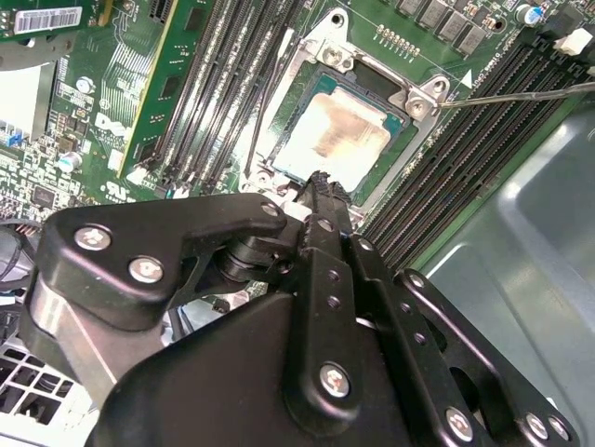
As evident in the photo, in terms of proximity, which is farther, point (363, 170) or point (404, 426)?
point (363, 170)

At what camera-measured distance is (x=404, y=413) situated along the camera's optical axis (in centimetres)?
7.1

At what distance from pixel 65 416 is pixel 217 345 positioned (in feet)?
0.721

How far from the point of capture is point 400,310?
0.092 m

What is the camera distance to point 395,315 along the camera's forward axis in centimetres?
8.9

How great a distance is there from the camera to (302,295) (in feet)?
0.270

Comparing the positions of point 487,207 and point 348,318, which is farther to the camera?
point 487,207

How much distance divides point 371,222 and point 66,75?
174 millimetres

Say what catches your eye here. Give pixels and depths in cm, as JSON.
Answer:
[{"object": "cpu", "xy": [331, 139], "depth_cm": 18.0}]

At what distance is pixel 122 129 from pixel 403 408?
184 mm

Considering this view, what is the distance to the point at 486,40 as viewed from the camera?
0.160 metres

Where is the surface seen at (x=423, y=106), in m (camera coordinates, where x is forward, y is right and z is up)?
(0.170, 0.059, 0.053)

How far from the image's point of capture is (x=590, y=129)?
169 millimetres

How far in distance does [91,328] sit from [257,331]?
2.9 centimetres

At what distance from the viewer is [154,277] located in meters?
0.068

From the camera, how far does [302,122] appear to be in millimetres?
177

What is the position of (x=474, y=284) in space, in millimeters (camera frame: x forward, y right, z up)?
(188, 92, -32)

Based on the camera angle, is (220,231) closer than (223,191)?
Yes
